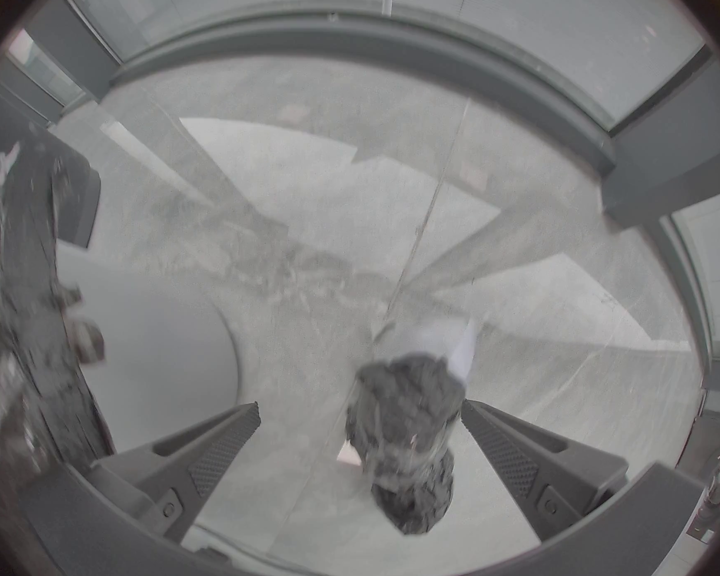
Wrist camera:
The real-world distance between point column 441, row 443 and point column 427, row 425 is approximately 2.3 centimeters.
The Euclidean distance from point column 415, row 397 to point column 393, row 475 measures 6.1 centimeters.
The range from the camera to point column 442, row 388 is 10.9 centimeters.
Straight-line distance, point column 415, row 388 to point column 434, row 444: 4.2 centimeters.
Relative to the camera, point column 393, row 475 sits at a depth of 11.1 centimeters.
